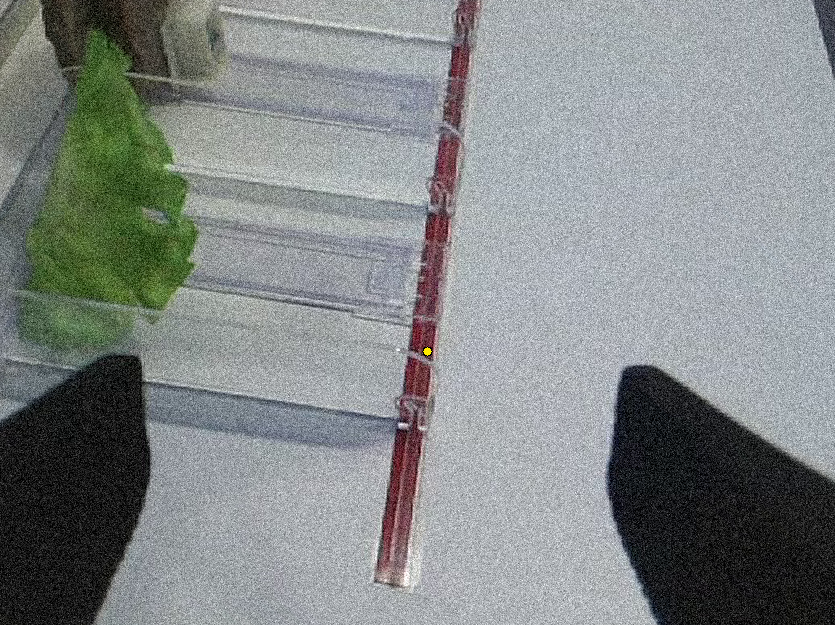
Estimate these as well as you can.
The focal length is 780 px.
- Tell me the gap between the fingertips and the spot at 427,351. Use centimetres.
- Something like 19.5 cm.
